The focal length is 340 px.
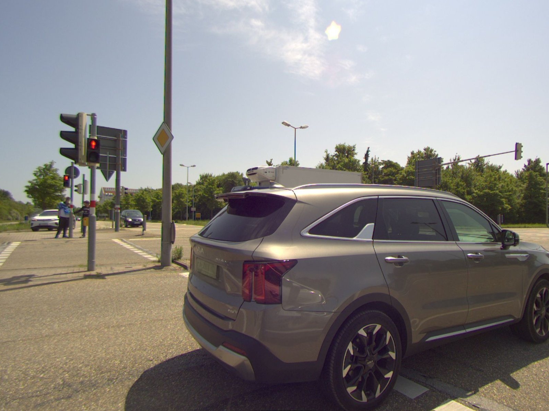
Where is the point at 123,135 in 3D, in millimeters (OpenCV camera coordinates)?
(-10225, -4611, 23613)

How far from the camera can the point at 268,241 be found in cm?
224

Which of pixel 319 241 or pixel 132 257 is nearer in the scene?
pixel 319 241

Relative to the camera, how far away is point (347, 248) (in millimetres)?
2514

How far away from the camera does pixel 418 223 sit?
117 inches

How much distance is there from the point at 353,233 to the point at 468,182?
53.6 m

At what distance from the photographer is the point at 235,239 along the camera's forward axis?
2.16 m

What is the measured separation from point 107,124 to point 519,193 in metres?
58.2

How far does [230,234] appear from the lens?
2.16 m

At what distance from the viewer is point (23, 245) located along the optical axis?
12.3 metres

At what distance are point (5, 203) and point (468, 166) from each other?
94798 millimetres

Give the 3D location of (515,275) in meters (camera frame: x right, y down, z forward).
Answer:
(2.62, 0.73, 3.53)

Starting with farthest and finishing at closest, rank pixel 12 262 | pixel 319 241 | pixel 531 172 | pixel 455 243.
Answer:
1. pixel 531 172
2. pixel 12 262
3. pixel 455 243
4. pixel 319 241

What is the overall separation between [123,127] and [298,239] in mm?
24258

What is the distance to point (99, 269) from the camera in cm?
792

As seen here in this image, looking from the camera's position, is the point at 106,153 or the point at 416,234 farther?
the point at 106,153

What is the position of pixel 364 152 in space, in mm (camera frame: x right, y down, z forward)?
(16000, -9034, 59203)

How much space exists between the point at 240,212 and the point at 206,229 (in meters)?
0.25

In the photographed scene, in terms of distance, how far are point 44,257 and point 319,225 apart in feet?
32.4

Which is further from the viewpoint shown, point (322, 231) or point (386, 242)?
point (386, 242)

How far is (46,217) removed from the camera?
25.4m

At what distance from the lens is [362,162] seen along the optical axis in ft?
194

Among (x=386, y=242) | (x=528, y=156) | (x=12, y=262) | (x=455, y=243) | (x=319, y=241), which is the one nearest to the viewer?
(x=319, y=241)
